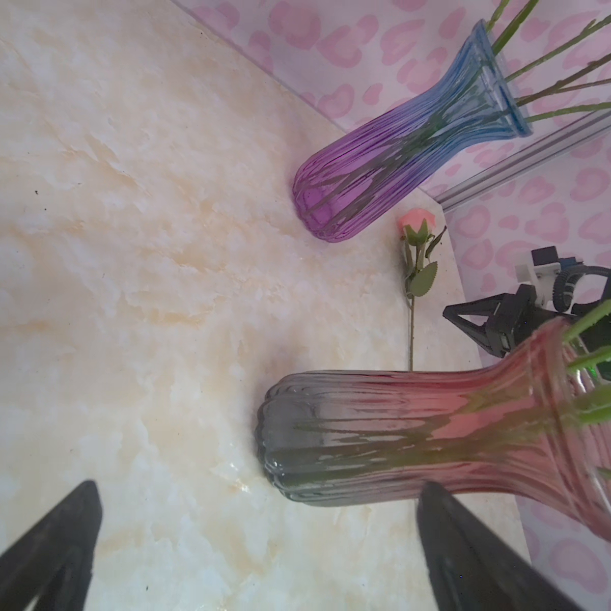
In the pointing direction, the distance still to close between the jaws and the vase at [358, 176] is 0.33 m.
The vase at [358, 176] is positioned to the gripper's right.
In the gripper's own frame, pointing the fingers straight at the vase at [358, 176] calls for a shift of 0.12 m to the right and 0.04 m up.
